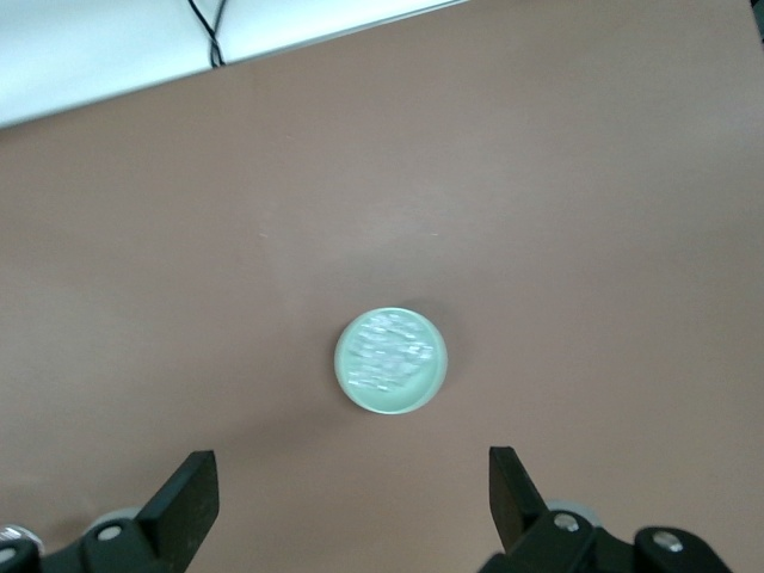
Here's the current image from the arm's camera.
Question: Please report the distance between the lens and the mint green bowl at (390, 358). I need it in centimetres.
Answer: 60 cm

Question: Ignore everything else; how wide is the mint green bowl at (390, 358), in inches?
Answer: 6 in

